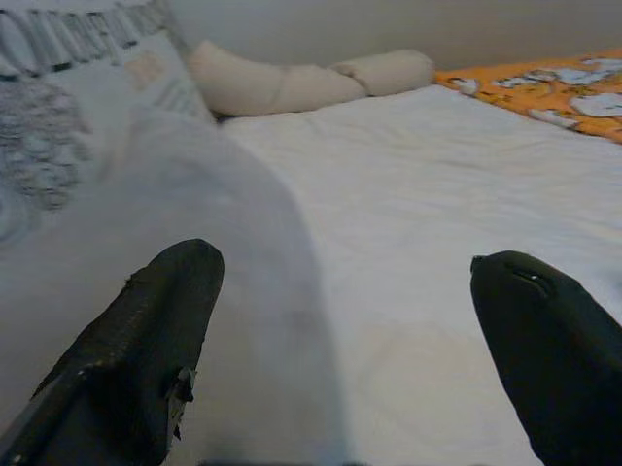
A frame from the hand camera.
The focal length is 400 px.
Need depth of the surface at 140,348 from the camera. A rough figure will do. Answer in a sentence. The surface at 140,348 has a depth from the camera of 0.06 metres.
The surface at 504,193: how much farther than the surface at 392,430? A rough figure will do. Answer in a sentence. The offset in depth of the surface at 504,193 relative to the surface at 392,430 is 0.30 metres.
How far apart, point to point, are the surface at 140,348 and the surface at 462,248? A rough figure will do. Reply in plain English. Straight-line distance, the surface at 140,348 to the surface at 462,248: 0.47 metres.
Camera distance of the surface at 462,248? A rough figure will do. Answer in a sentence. In this image, the depth of the surface at 462,248 is roughly 0.48 metres.
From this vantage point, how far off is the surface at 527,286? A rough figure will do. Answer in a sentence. The picture puts the surface at 527,286 at a depth of 0.08 metres.
